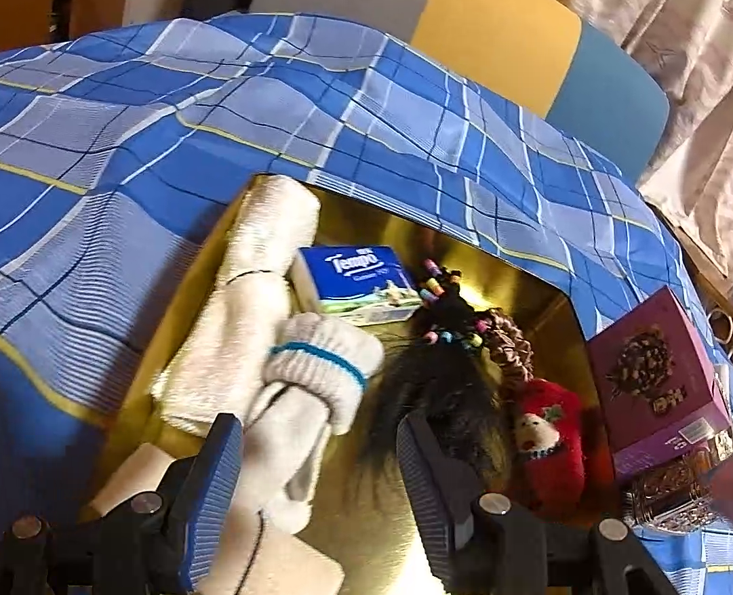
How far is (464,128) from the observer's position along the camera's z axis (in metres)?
0.609

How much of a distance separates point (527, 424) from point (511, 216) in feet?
0.946

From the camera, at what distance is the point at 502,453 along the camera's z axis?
25.3 centimetres

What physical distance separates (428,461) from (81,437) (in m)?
0.172

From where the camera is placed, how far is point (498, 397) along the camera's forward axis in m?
0.284

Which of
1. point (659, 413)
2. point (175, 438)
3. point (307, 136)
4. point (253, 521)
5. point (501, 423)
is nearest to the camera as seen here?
point (253, 521)

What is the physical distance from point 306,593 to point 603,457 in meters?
0.203

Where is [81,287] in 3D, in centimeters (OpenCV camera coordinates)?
(-17.8, -0.8, 21.8)

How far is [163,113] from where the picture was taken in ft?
1.143

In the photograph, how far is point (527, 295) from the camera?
0.337m

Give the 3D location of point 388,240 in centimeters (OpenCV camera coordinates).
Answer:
(1.7, -4.3, 31.5)

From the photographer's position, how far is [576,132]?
92.2 cm

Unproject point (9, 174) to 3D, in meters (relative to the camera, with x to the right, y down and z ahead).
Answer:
(-0.303, -0.112, 0.249)

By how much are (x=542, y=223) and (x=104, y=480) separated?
2.167 feet

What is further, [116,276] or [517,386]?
[517,386]

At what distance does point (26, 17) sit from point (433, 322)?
107.5 cm

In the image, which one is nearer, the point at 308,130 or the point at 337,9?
the point at 308,130

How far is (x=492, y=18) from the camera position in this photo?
782 mm

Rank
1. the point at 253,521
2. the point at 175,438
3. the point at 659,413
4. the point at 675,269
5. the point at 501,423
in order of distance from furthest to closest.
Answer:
the point at 675,269 > the point at 501,423 > the point at 659,413 > the point at 175,438 > the point at 253,521

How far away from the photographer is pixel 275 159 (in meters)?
0.383

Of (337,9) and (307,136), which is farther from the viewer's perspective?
(337,9)

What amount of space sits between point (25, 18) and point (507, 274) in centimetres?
109.2

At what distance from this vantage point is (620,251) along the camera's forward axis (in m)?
0.653
